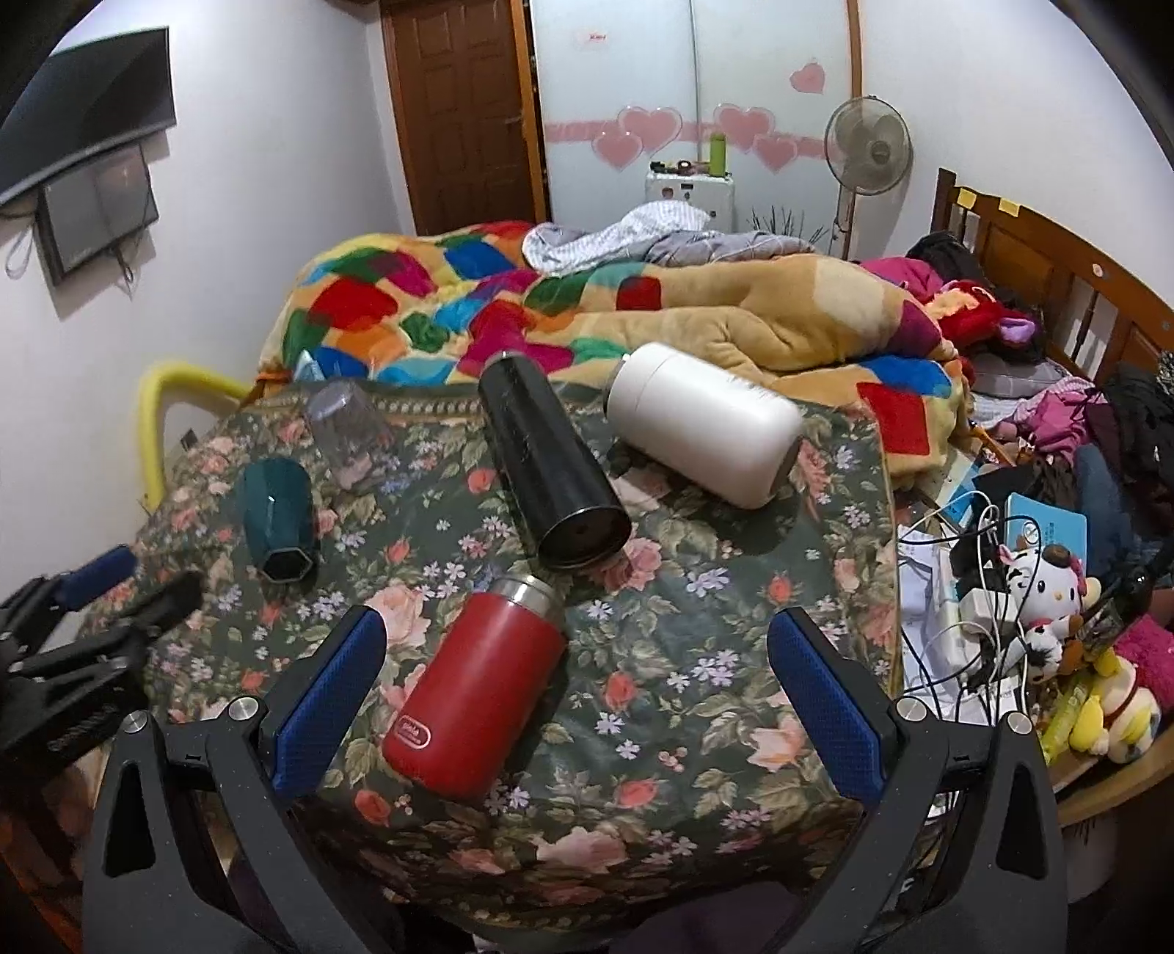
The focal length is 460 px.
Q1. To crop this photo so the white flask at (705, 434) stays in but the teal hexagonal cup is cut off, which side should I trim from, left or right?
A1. left

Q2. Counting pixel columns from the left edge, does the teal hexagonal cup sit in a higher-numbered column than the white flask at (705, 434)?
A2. no

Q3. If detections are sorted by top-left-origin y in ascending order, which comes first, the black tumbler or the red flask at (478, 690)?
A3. the black tumbler

